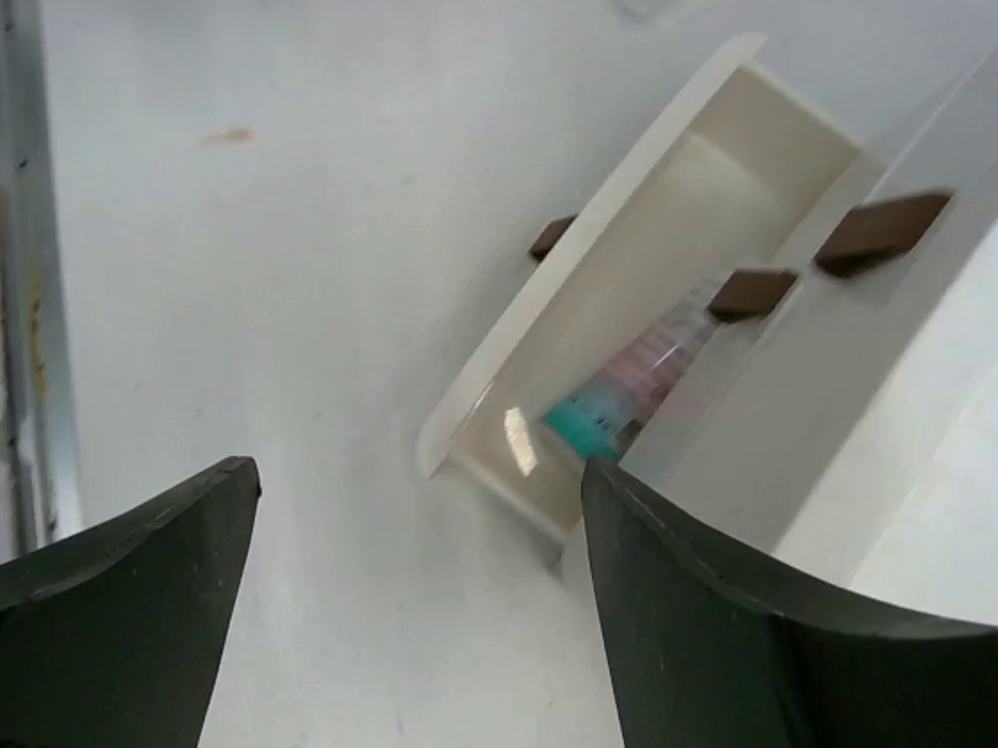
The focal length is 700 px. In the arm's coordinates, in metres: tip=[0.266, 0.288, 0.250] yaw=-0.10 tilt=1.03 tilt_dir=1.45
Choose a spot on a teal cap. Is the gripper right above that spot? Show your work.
Teal cap: at (599, 424)
Spot straight below the gripper: (423, 488)
Offset right in the image ≈ 0.083 m
Offset up in the image ≈ 0.030 m
Image right, in the arm's axes = (cos(yaw), sin(yaw)) = (cos(-0.10), sin(-0.10)) = (0.995, -0.100)
Image up, in the arm's axes = (-sin(yaw), cos(yaw)) = (0.100, 0.995)
Move = offset right × image right + offset up × image up = 0.083 × (0.995, -0.100) + 0.030 × (0.100, 0.995) = (0.086, 0.022) m
Target = tip + move = (0.266, 0.288) + (0.086, 0.022) = (0.352, 0.310) m
Length of the move = √(0.086² + 0.022²) = 0.089 m
Lined up (within 0.02 m)? 0.089 ≥ 0.02, so no
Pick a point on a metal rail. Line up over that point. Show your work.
Metal rail: at (11, 228)
Spot straight below the gripper: (423, 488)
Offset right in the image ≈ -0.244 m
Offset up in the image ≈ 0.149 m
Image right, in the arm's axes = (cos(yaw), sin(yaw)) = (cos(-0.10), sin(-0.10)) = (0.995, -0.100)
Image up, in the arm's axes = (-sin(yaw), cos(yaw)) = (0.100, 0.995)
Move = offset right × image right + offset up × image up = -0.244 × (0.995, -0.100) + 0.149 × (0.100, 0.995) = (-0.228, 0.173) m
Target = tip + move = (0.266, 0.288) + (-0.228, 0.173) = (0.038, 0.461) m
Length of the move = √((-0.228)² + 0.173²) = 0.286 m
Lined up to begin with (within 0.02 m)? 0.286 ≥ 0.02, so no
